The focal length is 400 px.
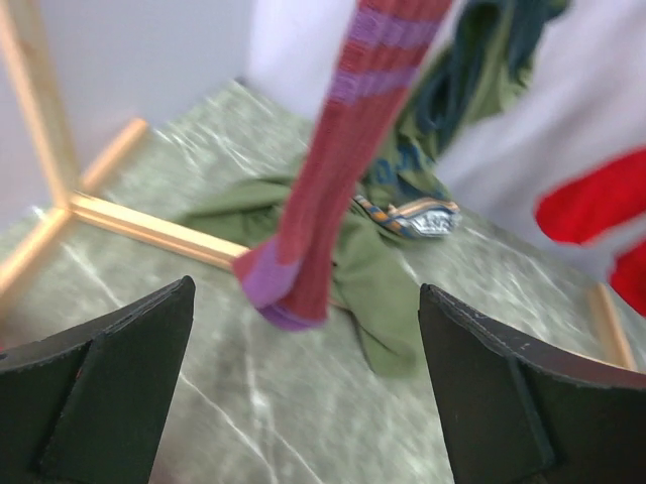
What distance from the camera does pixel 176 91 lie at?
0.470m

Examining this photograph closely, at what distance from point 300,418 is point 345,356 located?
71mm

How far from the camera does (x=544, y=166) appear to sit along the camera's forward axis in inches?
18.88

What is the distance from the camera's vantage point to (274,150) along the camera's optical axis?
508mm

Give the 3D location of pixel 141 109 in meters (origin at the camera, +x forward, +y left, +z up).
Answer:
(0.433, 0.198, 0.149)

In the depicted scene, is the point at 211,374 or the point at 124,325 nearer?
the point at 124,325

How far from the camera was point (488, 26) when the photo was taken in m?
0.273

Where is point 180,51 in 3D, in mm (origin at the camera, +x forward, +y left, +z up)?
(443, 160, 218)

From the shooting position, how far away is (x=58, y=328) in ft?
1.013

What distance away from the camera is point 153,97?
1.446 ft

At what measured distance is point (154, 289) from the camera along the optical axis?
1.150 ft

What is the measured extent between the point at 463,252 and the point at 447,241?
0.024m

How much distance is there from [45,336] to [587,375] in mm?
354

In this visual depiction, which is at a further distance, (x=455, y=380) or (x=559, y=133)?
(x=559, y=133)

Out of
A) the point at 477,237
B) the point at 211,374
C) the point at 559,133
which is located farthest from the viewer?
the point at 477,237

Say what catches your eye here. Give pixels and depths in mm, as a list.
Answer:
- olive green sock (373, 277): 341 mm
- red sock (589, 201): 363 mm

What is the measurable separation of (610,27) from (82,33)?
481mm

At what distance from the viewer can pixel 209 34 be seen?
1.556 feet
